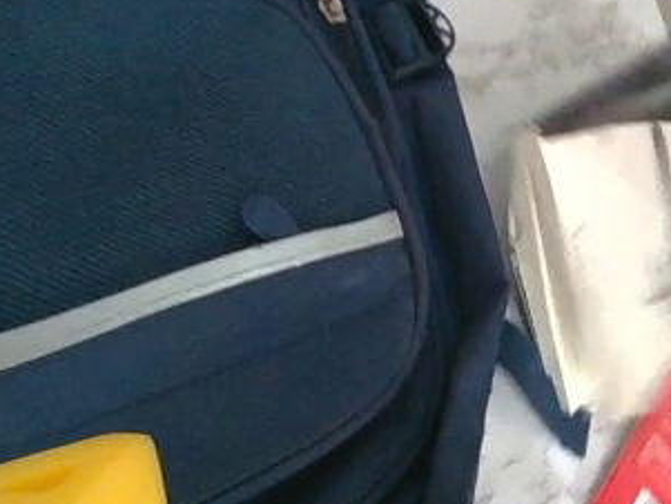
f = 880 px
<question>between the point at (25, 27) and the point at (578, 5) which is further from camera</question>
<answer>the point at (578, 5)</answer>
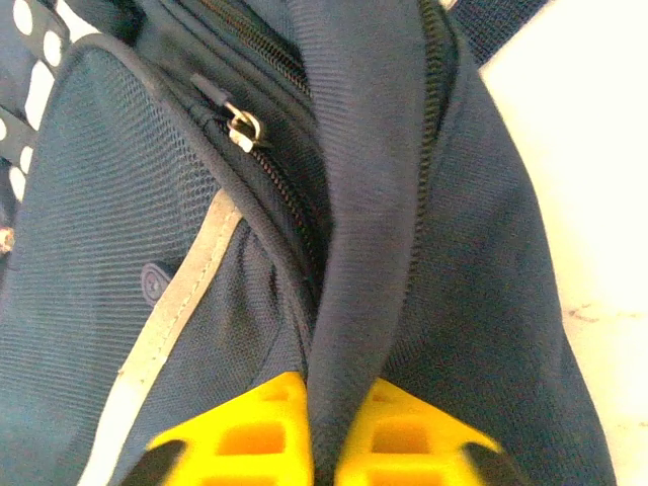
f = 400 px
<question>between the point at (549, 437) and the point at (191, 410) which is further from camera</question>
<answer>the point at (191, 410)</answer>
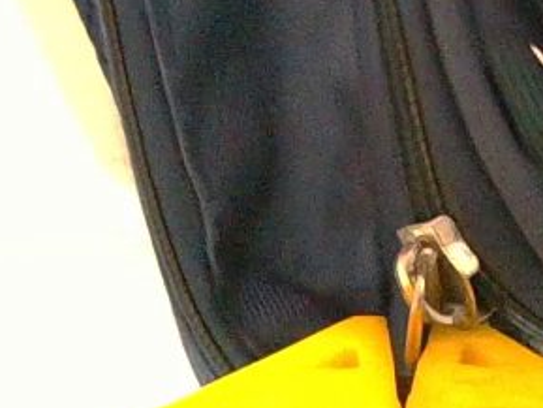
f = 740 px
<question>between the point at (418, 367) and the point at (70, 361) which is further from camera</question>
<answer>the point at (70, 361)</answer>
